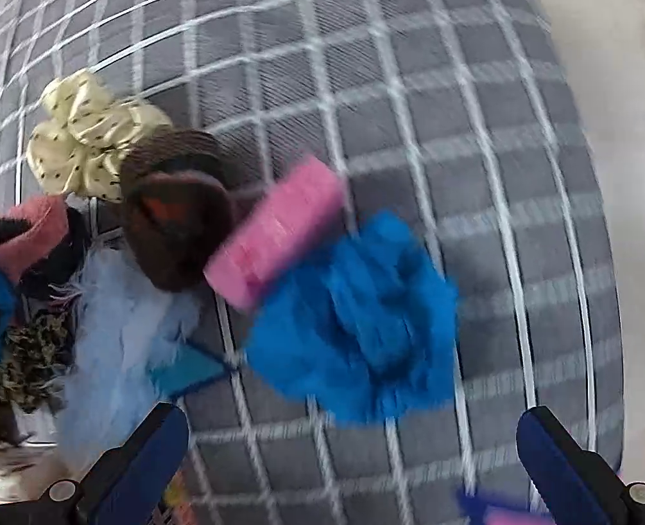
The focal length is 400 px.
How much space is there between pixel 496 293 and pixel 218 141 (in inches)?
6.81

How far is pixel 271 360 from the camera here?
0.525 feet

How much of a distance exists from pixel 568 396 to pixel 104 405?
252 millimetres

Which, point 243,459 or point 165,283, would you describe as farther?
point 243,459

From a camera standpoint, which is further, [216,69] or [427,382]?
[216,69]

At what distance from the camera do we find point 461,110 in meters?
0.20

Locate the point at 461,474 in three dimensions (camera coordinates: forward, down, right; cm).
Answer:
(18.8, 11.7, 7.7)

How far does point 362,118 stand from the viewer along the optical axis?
0.21 meters

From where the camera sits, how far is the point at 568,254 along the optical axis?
0.18m

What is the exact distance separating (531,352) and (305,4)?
24.6 centimetres

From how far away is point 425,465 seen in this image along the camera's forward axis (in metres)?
0.19

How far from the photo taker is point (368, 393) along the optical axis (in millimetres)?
169

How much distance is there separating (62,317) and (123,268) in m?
0.07

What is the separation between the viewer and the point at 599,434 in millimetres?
178

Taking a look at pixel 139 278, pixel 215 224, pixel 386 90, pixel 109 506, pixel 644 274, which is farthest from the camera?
pixel 644 274

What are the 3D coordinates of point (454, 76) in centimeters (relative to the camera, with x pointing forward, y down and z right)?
(19.8, -10.7, 7.2)

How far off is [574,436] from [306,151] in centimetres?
22.4

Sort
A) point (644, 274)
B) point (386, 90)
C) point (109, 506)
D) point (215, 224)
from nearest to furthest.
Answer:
1. point (109, 506)
2. point (215, 224)
3. point (386, 90)
4. point (644, 274)

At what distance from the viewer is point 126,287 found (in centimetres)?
17.8

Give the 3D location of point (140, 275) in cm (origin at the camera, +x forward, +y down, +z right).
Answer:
(18.3, 0.5, -9.1)

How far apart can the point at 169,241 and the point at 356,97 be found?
0.13 metres

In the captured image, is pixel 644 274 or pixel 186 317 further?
pixel 644 274

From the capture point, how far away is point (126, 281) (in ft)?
0.58
